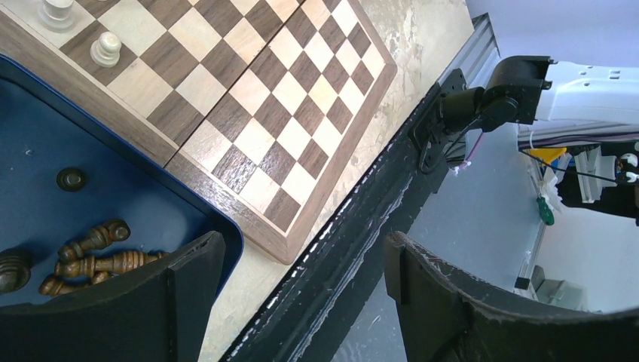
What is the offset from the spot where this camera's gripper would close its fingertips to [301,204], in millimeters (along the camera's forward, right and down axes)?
(165, -15, -6)

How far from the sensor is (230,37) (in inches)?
10.41

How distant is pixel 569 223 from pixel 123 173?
3099mm

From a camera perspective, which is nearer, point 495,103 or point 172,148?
point 172,148

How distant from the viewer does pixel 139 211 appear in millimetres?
238

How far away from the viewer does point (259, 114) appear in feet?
0.927

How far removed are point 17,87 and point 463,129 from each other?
0.503 m

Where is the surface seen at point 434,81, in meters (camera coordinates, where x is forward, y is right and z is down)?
(0.529, 0.180, -0.168)

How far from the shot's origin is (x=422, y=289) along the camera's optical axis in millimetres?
100

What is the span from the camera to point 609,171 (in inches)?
44.57

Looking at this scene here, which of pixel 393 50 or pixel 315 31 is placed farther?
pixel 393 50

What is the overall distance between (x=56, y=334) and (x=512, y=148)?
2.734 feet

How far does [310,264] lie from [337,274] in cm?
4.3

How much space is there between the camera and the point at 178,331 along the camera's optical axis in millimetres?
99

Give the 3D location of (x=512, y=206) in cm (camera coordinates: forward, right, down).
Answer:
(73.0, 42.7, 5.0)

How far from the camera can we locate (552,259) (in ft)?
7.574

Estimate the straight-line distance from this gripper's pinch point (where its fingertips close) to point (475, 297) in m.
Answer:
0.085

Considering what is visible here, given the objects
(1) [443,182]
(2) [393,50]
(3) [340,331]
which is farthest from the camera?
(1) [443,182]

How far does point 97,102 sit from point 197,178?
0.260ft

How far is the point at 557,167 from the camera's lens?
0.829m

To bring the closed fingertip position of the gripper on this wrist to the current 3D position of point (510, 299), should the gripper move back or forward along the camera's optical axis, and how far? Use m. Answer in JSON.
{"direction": "back", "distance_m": 0.075}

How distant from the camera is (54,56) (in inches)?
7.50

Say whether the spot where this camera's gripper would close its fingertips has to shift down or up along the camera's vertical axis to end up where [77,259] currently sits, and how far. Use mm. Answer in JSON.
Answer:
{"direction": "down", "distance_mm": 23}

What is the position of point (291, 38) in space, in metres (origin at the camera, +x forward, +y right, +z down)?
(0.306, -0.031, -0.137)

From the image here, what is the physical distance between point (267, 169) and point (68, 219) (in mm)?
145

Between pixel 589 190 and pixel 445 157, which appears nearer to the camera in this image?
pixel 445 157

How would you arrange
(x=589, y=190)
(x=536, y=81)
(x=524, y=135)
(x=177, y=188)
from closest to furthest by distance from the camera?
(x=177, y=188), (x=536, y=81), (x=524, y=135), (x=589, y=190)
